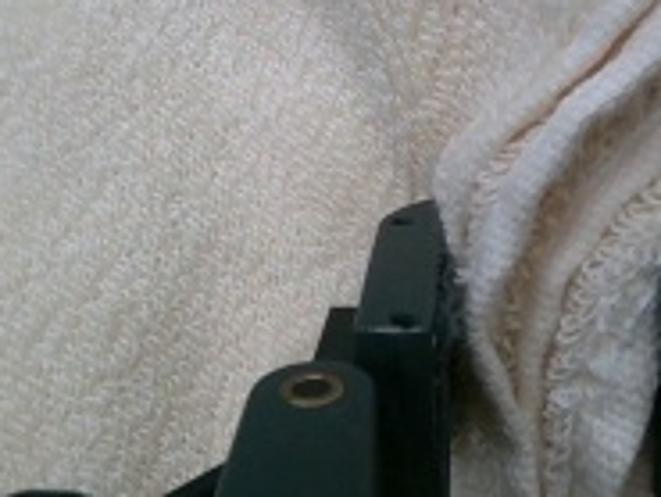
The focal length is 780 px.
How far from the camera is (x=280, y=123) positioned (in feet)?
0.348

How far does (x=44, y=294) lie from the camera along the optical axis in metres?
0.109

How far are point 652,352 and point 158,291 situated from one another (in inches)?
2.45

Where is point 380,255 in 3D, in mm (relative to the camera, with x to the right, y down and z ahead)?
(6, 1, 84)

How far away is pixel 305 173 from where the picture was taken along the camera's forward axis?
0.105 m

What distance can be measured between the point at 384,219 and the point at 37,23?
63 mm

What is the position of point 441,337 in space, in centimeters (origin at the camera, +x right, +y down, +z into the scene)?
(1.1, 0.9, 7.7)

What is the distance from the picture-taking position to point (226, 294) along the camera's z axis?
10.5 cm

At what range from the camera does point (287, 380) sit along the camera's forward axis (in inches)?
2.82

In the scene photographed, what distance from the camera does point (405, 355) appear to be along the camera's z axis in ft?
0.240

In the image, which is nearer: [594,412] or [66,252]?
[594,412]

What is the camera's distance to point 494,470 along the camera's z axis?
0.279 feet

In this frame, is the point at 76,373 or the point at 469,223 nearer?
the point at 469,223

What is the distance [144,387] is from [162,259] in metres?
0.017

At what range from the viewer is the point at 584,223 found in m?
0.080

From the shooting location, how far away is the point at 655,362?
7.8 cm

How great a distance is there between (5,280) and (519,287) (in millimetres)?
68

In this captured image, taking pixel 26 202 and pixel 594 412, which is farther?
pixel 26 202

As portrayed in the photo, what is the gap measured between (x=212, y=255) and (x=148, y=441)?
24 mm

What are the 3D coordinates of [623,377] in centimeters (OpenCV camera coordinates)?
(3.1, 1.4, 7.8)

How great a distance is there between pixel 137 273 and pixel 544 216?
55 mm
